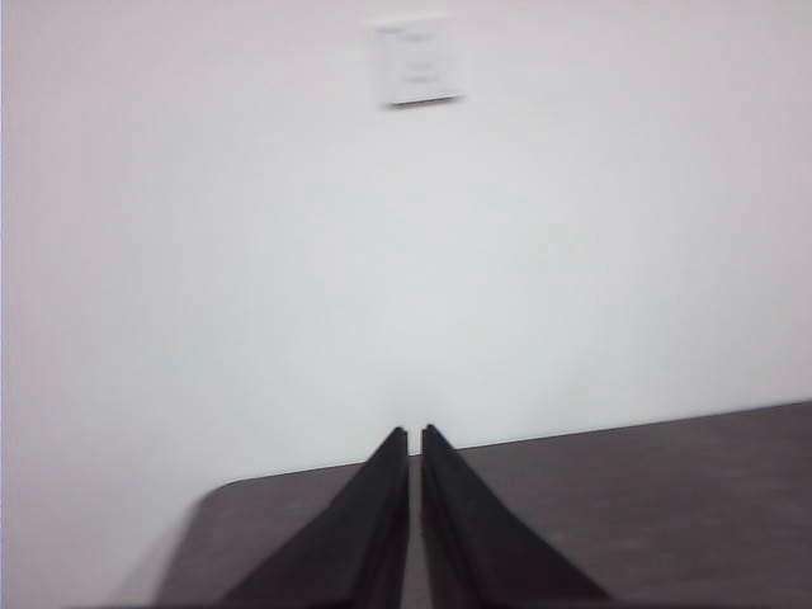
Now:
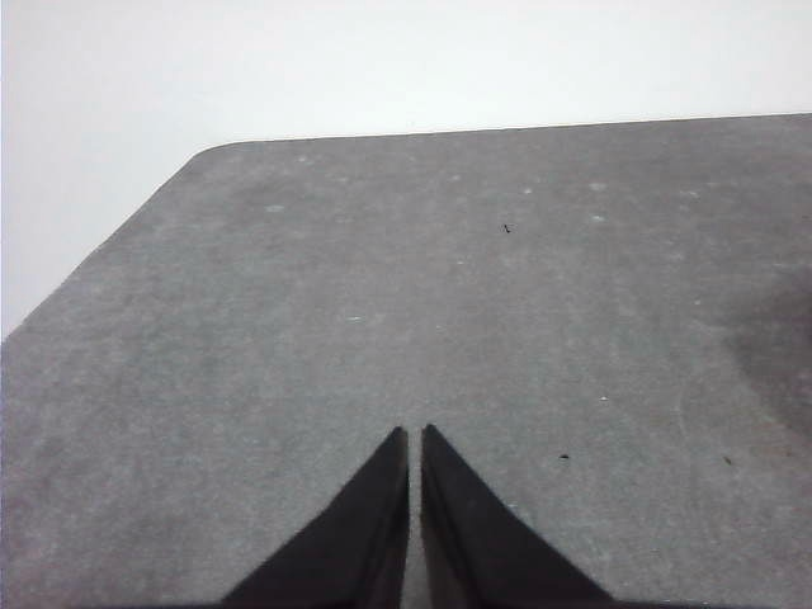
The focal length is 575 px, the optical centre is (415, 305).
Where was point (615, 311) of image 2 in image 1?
out of view
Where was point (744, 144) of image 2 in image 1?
[662, 466]
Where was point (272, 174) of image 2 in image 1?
[259, 535]
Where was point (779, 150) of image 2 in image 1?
[692, 474]
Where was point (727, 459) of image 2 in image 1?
out of view
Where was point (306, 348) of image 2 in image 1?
out of view
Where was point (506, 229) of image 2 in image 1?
out of view
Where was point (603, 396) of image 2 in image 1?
out of view
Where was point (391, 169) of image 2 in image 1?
hidden
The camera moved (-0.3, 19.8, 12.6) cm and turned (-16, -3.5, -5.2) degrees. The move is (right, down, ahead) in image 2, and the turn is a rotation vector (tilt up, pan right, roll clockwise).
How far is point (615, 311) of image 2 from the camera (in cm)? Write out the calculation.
Match in image 1: out of view, so can't triangulate
Estimated depth ≈ 36.8 cm
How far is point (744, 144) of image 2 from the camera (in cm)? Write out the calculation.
Match in image 1: (662, 466)
Lens distortion: small
Without the rotation = (662, 466) rotated by (16, 3.5, 5.2) degrees = (685, 326)
Disparity in y = 326 − 144 = 182 px
Pixels from centre = 326 − 305 = 21 px
Depth = (focal length × move down − pixels from centre × move ahead) / disparity = (575 × 19.8 − 21 × 12.6) / 182 = (11385 − 264.6) / 182 = 11120.4 / 182 = 61.1 cm
